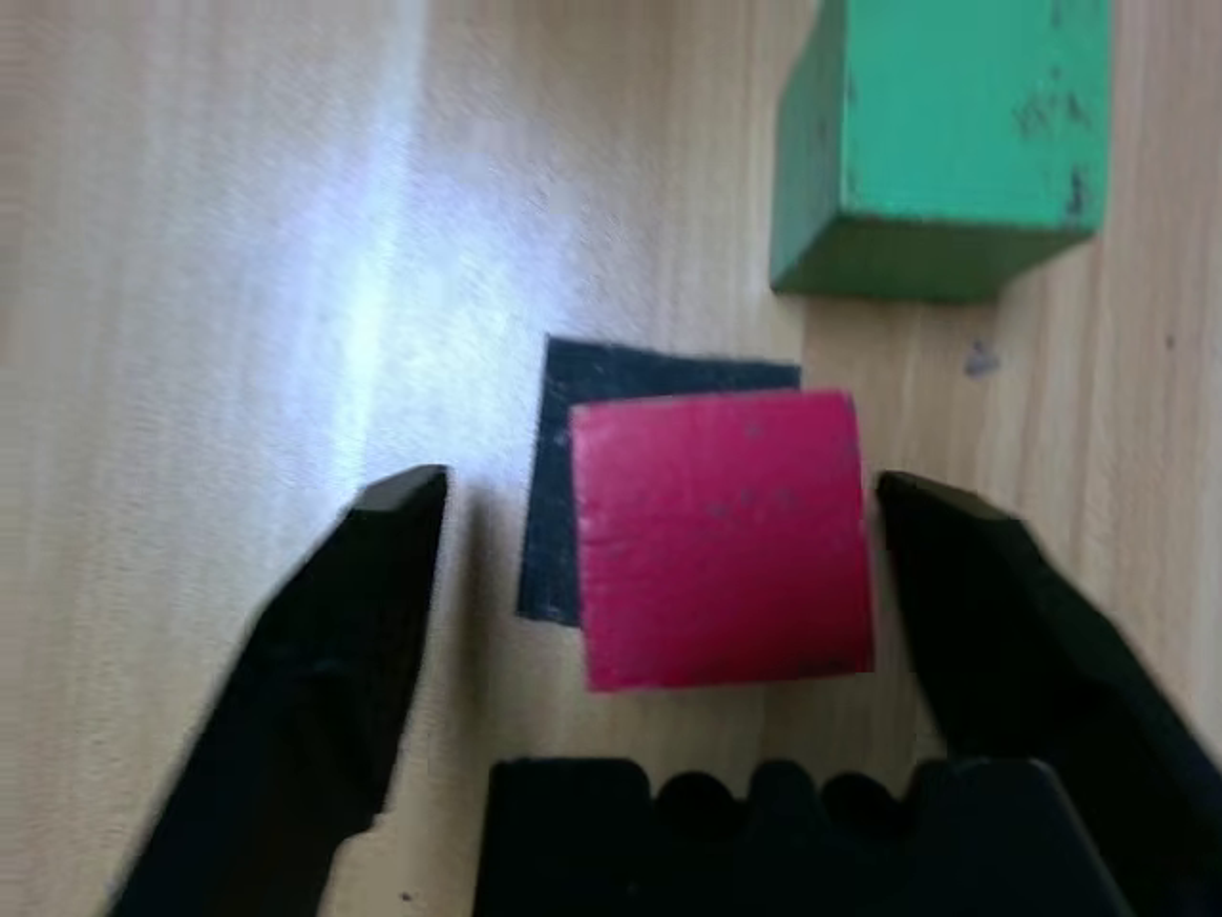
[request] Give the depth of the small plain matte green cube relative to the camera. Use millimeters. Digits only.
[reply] 109
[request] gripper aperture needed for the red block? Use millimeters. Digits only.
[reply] 41
